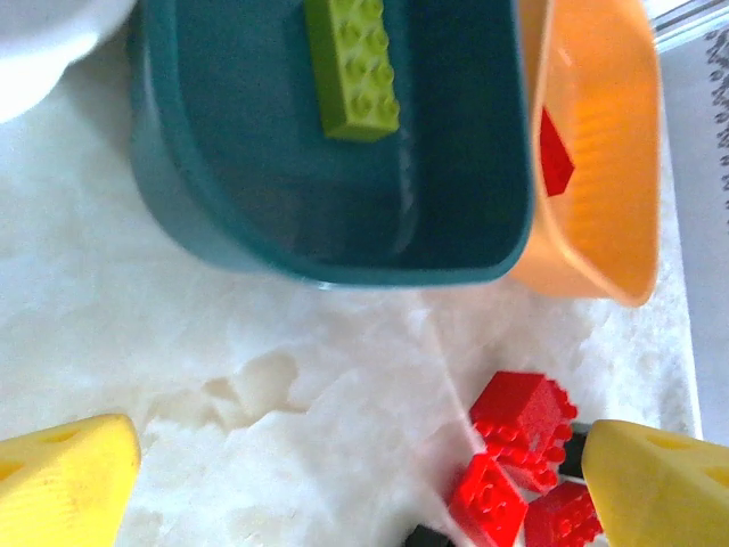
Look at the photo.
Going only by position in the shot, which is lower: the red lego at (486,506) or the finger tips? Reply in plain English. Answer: The red lego at (486,506) is lower in the shot.
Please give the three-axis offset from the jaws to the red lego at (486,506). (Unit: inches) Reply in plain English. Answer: 2.5 in right, 5.2 in down and 3.3 in forward to reach the red lego at (486,506).
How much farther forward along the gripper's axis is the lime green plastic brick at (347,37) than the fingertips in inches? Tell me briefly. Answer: 5.9 in in the pointing direction.
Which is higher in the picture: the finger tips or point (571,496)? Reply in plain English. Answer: The finger tips are higher in the picture.
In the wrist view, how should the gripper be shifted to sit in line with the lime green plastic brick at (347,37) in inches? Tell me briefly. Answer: Move the gripper 0.2 in left and 3.2 in up.
